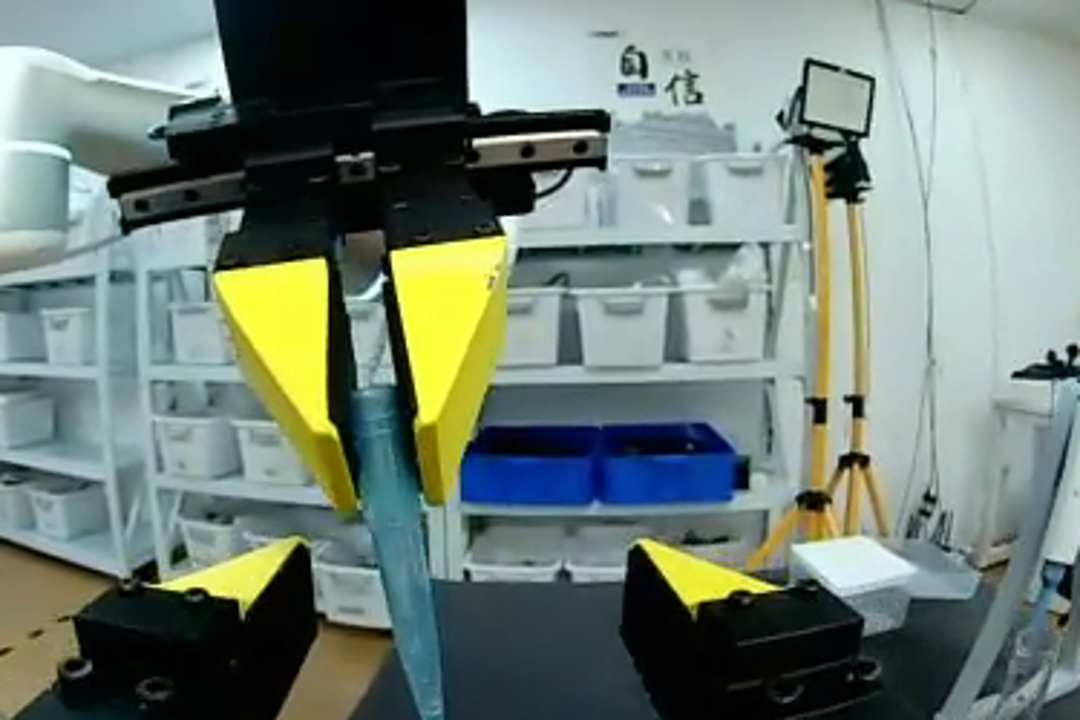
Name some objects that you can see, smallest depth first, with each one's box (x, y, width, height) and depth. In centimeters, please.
1. white storage bin: [789, 536, 127, 100], 48.5 cm
2. white storage bin: [680, 282, 89, 81], 170.0 cm
3. blue plastic bin: [599, 423, 138, 81], 171.2 cm
4. white storage bin: [570, 288, 101, 81], 174.0 cm
5. white storage bin: [697, 153, 86, 77], 175.1 cm
6. blue plastic bin: [461, 426, 141, 81], 179.9 cm
7. white storage bin: [498, 288, 64, 78], 180.3 cm
8. white storage bin: [314, 562, 78, 69], 181.2 cm
9. white storage bin: [608, 156, 83, 72], 182.3 cm
10. white storage bin: [230, 420, 81, 67], 202.9 cm
11. white storage bin: [153, 415, 86, 63], 205.3 cm
12. white storage bin: [179, 516, 66, 51], 211.9 cm
13. white storage bin: [170, 302, 63, 64], 213.4 cm
14. white storage bin: [29, 481, 78, 58], 224.8 cm

